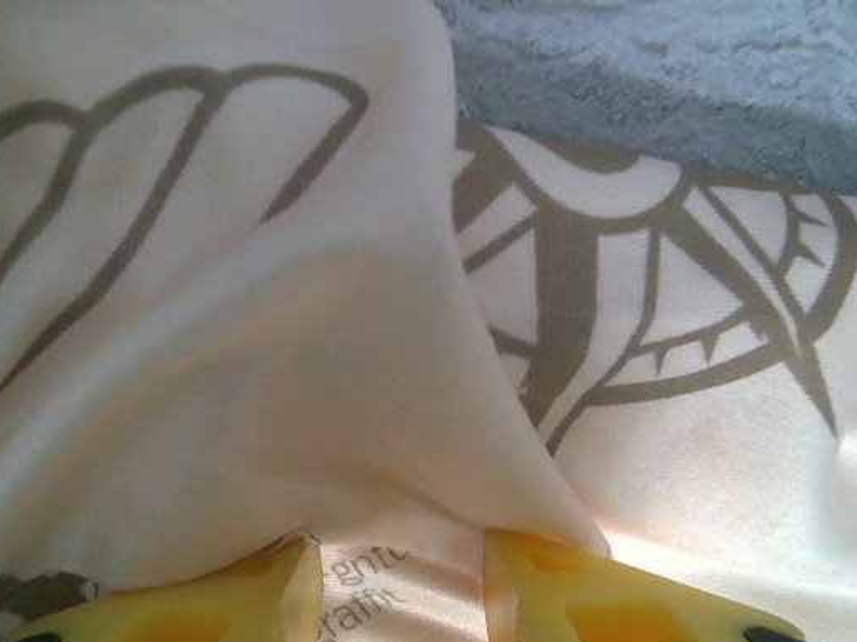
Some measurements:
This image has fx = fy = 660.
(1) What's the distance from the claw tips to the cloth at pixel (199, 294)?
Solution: About 5 centimetres.
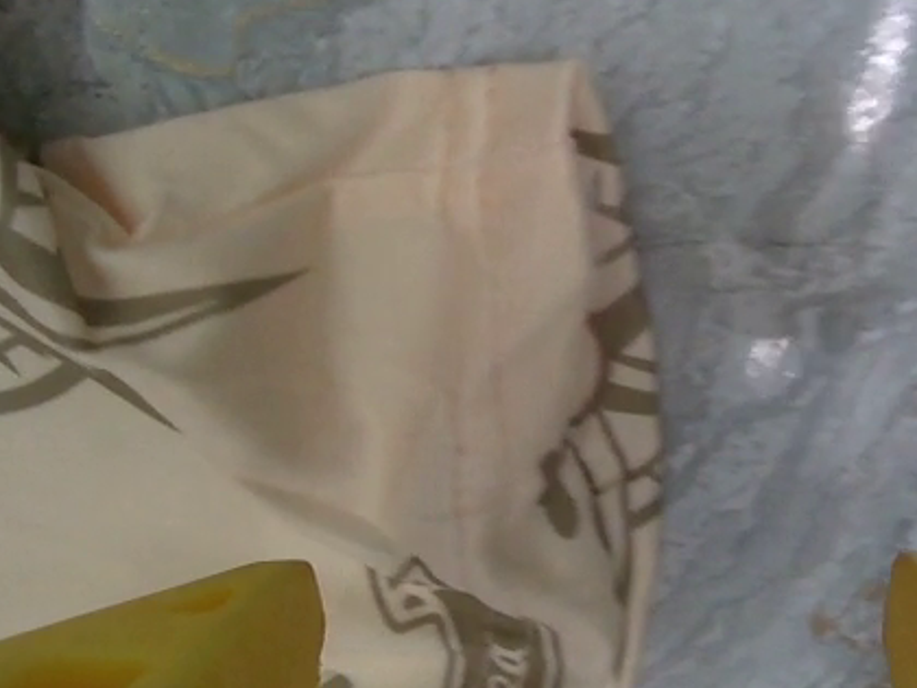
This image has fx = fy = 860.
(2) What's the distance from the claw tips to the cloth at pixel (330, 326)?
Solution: About 5 centimetres.
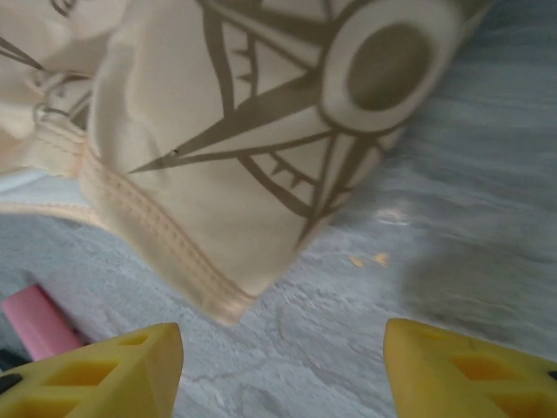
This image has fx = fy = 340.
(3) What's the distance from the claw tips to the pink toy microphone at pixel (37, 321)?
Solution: About 20 centimetres.
